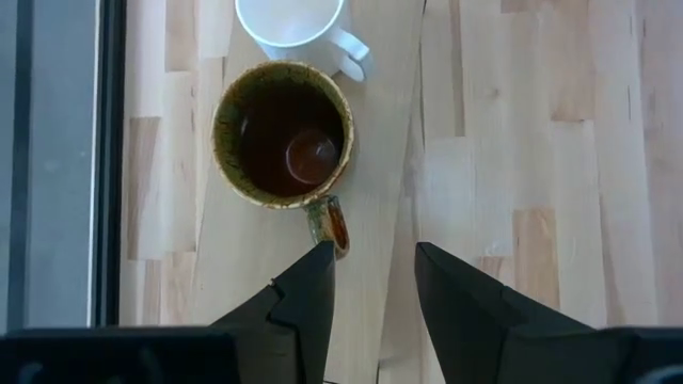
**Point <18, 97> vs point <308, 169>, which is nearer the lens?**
point <308, 169>

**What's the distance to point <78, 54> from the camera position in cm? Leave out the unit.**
43.8

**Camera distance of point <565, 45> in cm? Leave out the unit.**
36.8

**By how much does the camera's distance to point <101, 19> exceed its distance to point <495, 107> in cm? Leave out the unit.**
6.4

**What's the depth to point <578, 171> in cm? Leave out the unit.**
35.7

